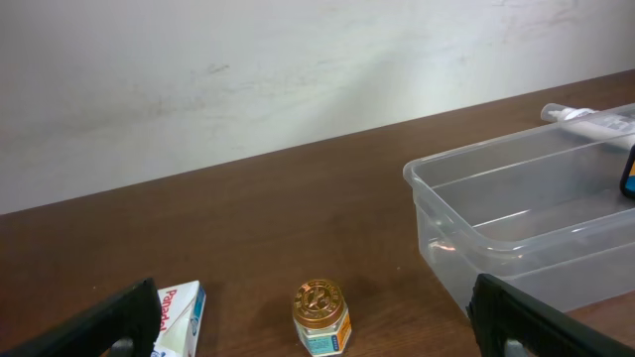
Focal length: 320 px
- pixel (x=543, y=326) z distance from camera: 0.066 metres
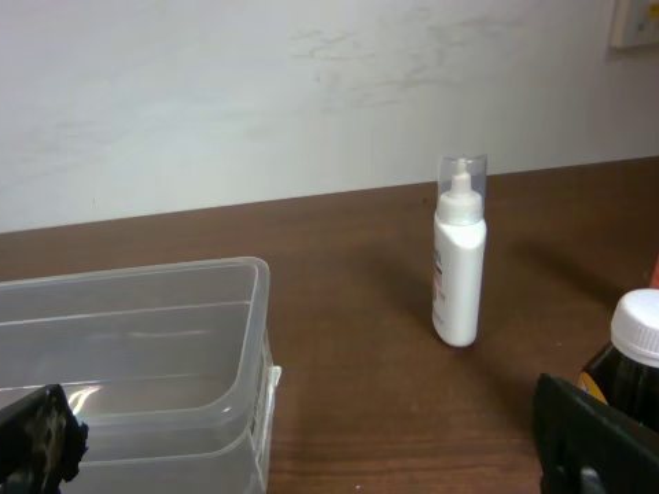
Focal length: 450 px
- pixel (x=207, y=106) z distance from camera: 0.566 metres
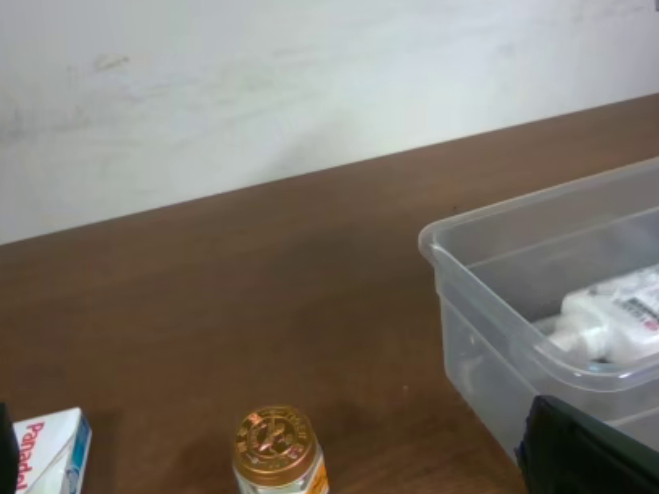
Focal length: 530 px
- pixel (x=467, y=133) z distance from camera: 0.684 metres
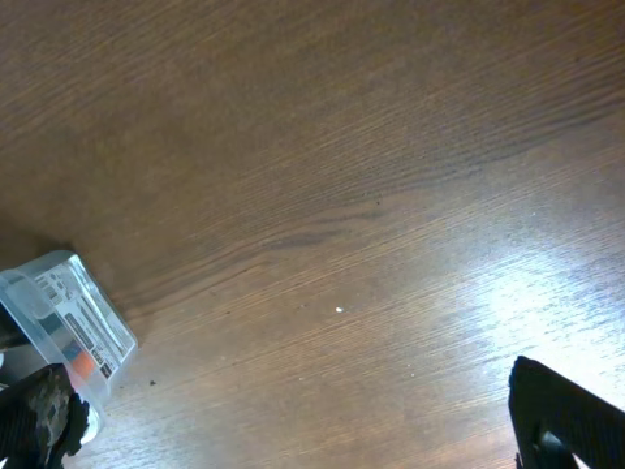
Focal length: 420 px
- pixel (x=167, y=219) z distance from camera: 0.329 metres
